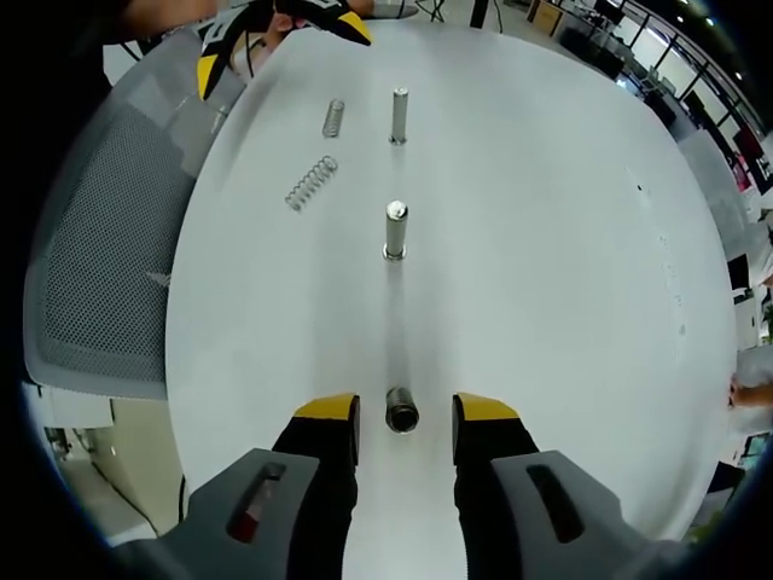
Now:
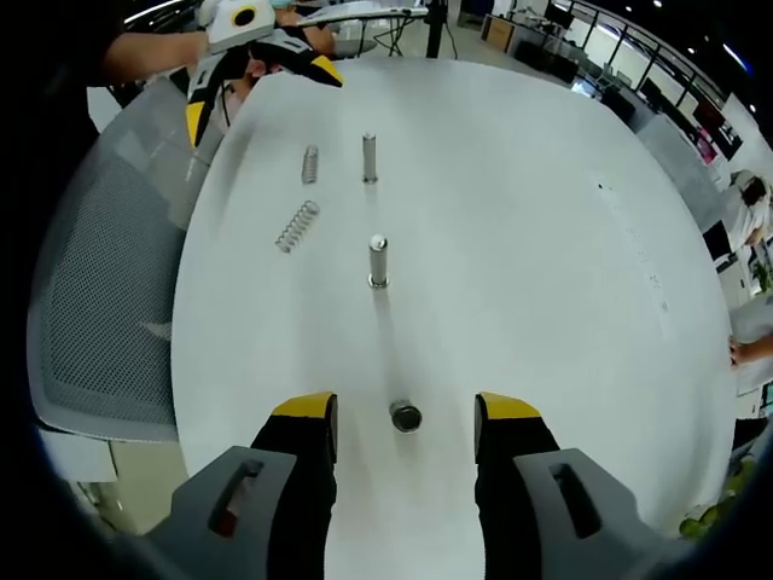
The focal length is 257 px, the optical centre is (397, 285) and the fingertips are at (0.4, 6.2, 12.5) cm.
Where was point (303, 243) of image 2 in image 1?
[315, 202]
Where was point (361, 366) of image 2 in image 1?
[367, 343]
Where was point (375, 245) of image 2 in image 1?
[392, 214]
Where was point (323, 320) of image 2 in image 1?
[328, 289]
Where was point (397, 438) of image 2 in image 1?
[392, 432]
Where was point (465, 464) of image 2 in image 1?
[448, 465]
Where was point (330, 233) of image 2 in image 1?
[346, 193]
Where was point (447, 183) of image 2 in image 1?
[481, 154]
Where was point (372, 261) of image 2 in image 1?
[388, 231]
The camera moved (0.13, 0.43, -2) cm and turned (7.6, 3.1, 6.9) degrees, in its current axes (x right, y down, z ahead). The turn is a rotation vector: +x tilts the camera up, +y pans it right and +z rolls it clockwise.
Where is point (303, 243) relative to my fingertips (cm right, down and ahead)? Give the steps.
Same point in image 1: (315, 202)
Lens distortion: small
With the camera's turn undone = (315, 202) rotated by (-7.6, -3.1, -6.9) degrees = (295, 248)
Disparity in x = 295 - 303 = -8 px, too small to triangulate
Depth ≈ 21.5 cm
Right of the camera ≈ -8.4 cm
Down from the camera ≈ -3.7 cm
Offset = (right, down, depth) - fingertips = (-8.4, -3.7, 21.5) - (0.4, 6.2, 12.5) = (-8.8, -9.9, 9.0) cm
Between the fingers? no
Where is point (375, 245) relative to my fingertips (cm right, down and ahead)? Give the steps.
Same point in image 1: (392, 214)
Lens distortion: small
With the camera's turn undone = (392, 214) rotated by (-7.6, -3.1, -6.9) degrees = (372, 251)
Disparity in y = 251 - 245 = 6 px, too small to triangulate
Depth ≈ 15.3 cm
Right of the camera = (x - centre x) × depth / focal length = (375 - 397) × 15.3 / 257 = -1.3 cm
Down from the camera = (y - centre y) × depth / focal length = (245 - 285) × 15.3 / 257 = -2.4 cm
Offset = (right, down, depth) - fingertips = (-1.3, -2.4, 15.3) - (0.4, 6.2, 12.5) = (-1.7, -8.6, 2.8) cm
Between the fingers? no
